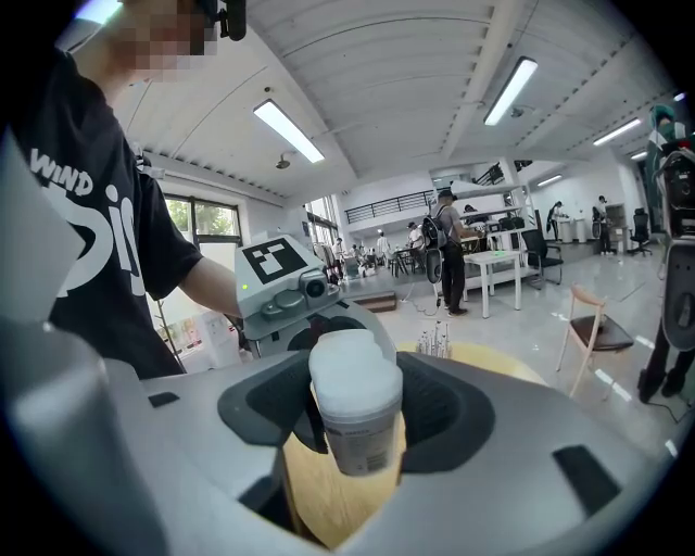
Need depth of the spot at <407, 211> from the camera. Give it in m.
4.74 metres
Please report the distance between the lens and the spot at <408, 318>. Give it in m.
2.40 metres
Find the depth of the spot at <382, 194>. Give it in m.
4.80 metres
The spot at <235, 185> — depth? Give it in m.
2.37 metres
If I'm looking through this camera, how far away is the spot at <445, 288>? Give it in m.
2.24 metres
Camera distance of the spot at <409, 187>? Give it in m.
4.54 metres
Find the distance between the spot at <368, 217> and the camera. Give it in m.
5.11 metres
